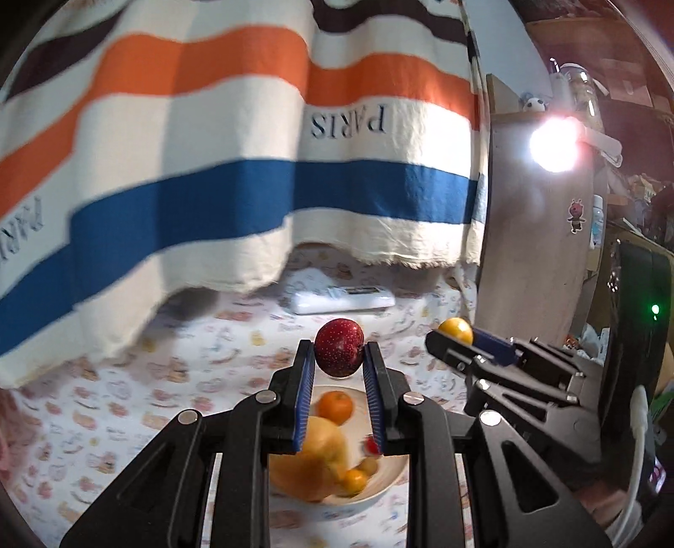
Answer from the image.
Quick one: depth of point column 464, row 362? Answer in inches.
5.2 in
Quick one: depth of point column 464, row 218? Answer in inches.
12.3 in
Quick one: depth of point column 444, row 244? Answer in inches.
11.8 in
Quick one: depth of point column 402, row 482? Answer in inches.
8.7 in
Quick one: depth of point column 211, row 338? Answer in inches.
10.4 in
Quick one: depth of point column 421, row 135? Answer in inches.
9.4 in
